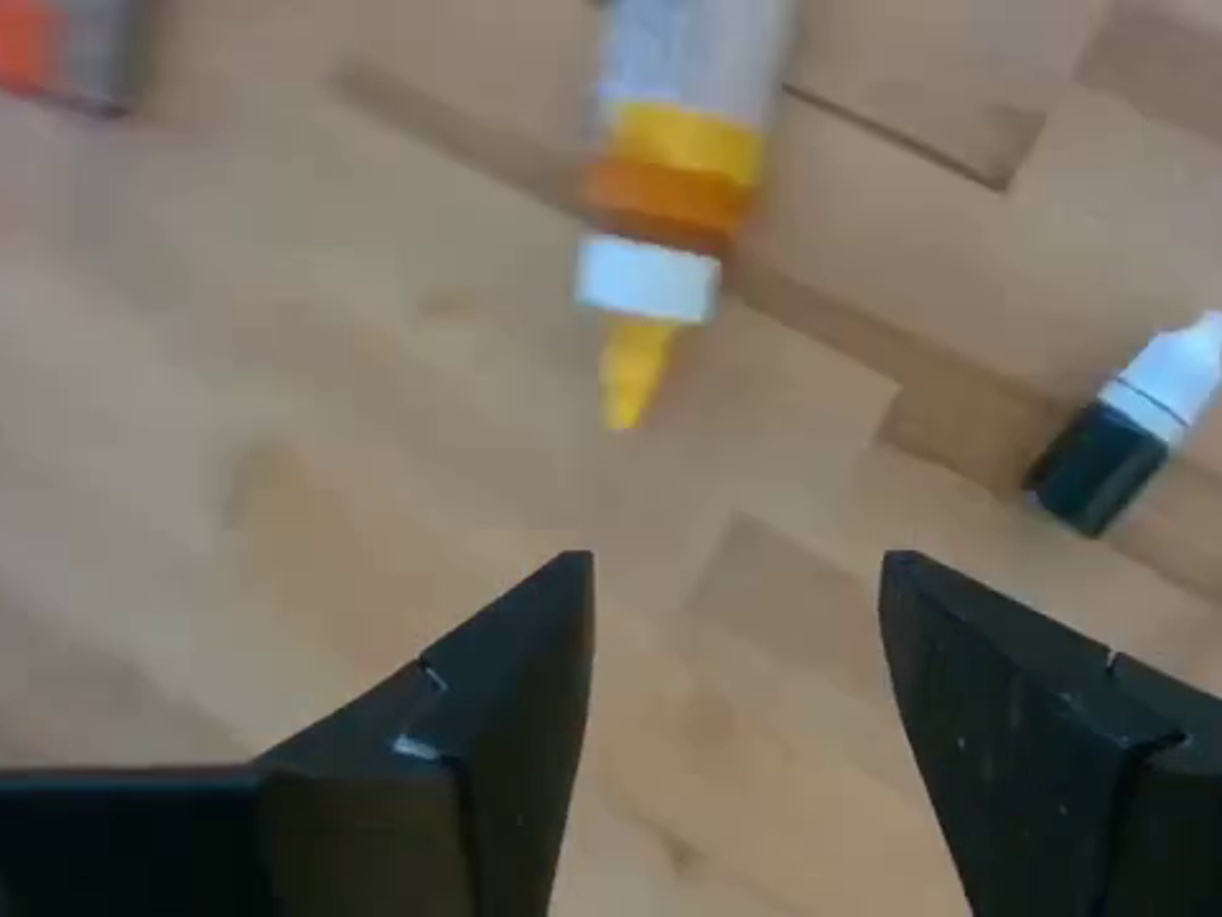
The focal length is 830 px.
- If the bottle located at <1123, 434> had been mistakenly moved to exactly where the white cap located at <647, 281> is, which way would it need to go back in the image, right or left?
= right
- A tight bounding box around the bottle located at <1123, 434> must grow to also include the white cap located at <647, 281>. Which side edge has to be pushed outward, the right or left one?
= left
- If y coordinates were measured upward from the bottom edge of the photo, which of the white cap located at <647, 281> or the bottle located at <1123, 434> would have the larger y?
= the white cap
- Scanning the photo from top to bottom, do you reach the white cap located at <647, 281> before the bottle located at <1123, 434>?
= yes
